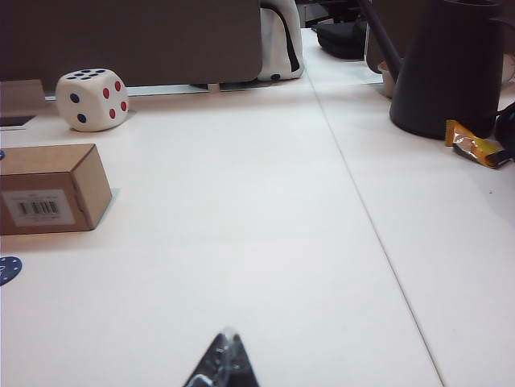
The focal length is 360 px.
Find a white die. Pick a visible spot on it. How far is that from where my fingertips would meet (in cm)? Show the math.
Where the fingertips would meet: at (227, 335), depth: about 9.6 cm
White die: at (91, 98), depth: about 56.3 cm
Ahead = object depth - fingertip depth = 56.3 - 9.6 = 46.7 cm
Right of the fingertips: about -25.3 cm
Down from the fingertips: about -18.0 cm
Distance = sqrt(ahead^2 + right^2 + down^2) = sqrt(46.7^2 + (-25.3)^2 + (-18.0)^2) = 56.1 cm
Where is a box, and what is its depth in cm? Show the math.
Pixel: (50, 187)
Edges: (54, 145), (56, 232)
Size in pixels = sqrt((56 - 54)^2 + (232 - 145)^2) = 87 px
True size: about 9.1 cm
Depth = focal length * true size / size in pixels = 360 * 9.1 / 87 = 37.7 cm
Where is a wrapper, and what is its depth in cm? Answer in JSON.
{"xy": [475, 146], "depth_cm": 46.9}
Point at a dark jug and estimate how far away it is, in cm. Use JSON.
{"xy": [449, 64], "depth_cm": 48.5}
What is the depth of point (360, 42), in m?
0.90
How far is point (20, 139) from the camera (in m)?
0.59
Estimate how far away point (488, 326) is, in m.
0.26
